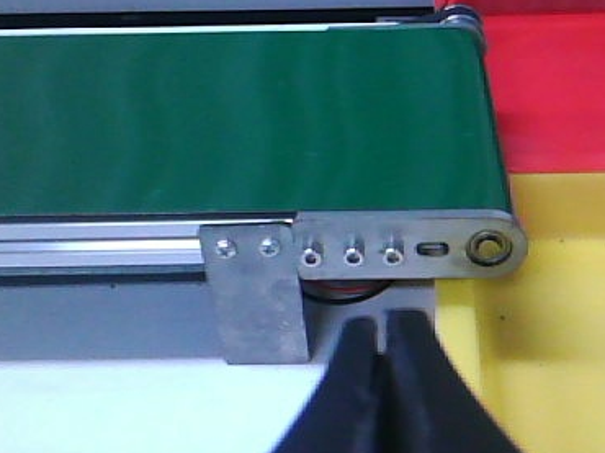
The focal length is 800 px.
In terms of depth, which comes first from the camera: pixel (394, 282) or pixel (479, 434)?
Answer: pixel (479, 434)
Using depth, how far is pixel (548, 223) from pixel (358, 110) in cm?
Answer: 10.3
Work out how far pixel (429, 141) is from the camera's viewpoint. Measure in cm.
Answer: 31.1
